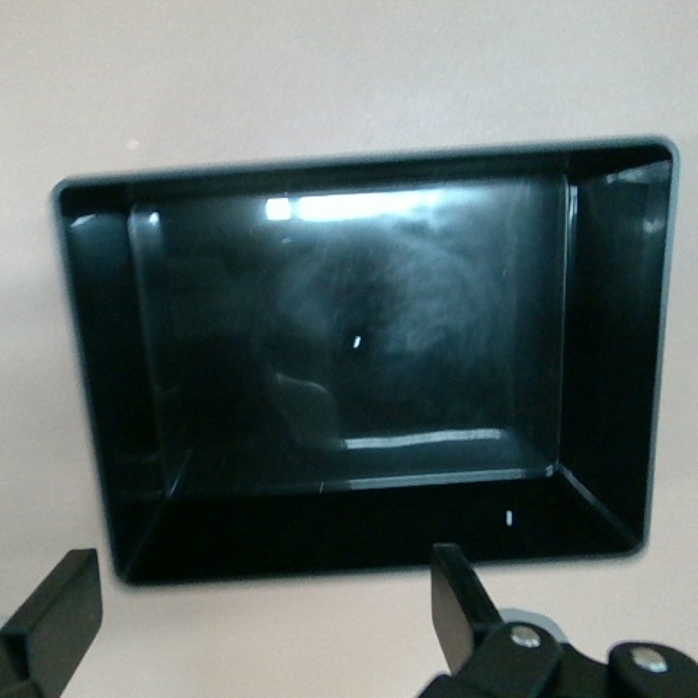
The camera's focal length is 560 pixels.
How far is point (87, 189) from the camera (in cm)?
30.8
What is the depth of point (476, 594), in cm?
12.1
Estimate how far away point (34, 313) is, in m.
0.396
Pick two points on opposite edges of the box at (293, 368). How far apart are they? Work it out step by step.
Actual size ~ 32.4 cm
Opposite edges: (84, 382), (659, 346)
Size in pixels = sqrt((659 - 84)**2 + (382 - 346)**2) = 576 px
